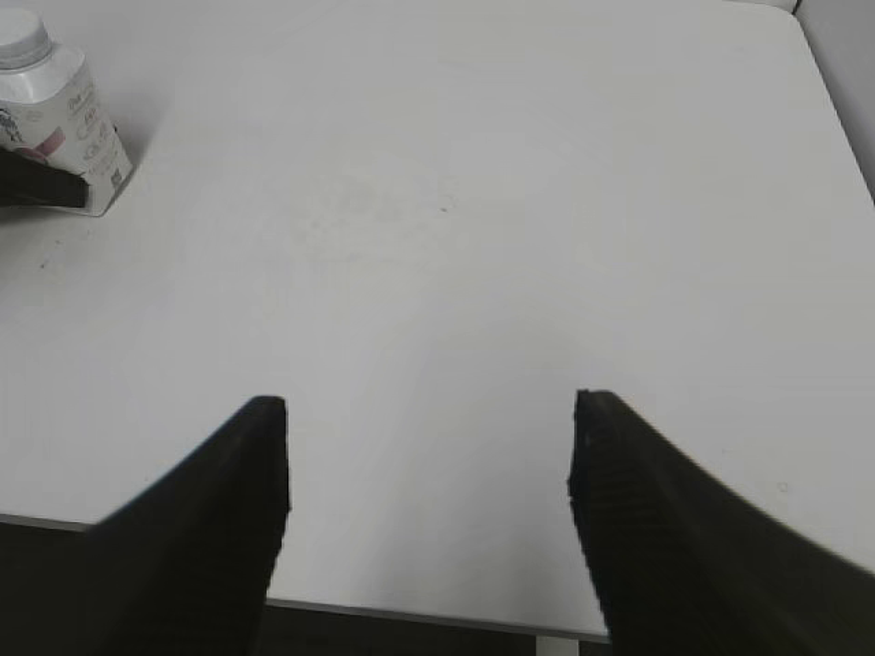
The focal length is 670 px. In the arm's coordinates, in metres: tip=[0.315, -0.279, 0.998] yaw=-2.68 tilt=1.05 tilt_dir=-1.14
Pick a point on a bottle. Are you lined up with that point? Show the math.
Bottle: at (62, 123)
Going straight down, the gripper lands at: (401, 653)
Error right in the image ≈ -0.203 m
Error up in the image ≈ 0.270 m
Image right, in the arm's axes = (cos(yaw), sin(yaw)) = (cos(-2.68), sin(-2.68)) = (-0.895, -0.445)
Image up, in the arm's axes = (-sin(yaw), cos(yaw)) = (0.445, -0.895)
Move = error right × image right + error up × image up = -0.203 × (-0.895, -0.445) + 0.270 × (0.445, -0.895) = (0.302, -0.151) m
Goal = tip + move = (0.315, -0.279) + (0.302, -0.151) = (0.617, -0.430) m
Distance to move = √(0.302² + (-0.151)²) = 0.338 m
Lined up (within 0.02 m)? 0.338 ≥ 0.02, so no
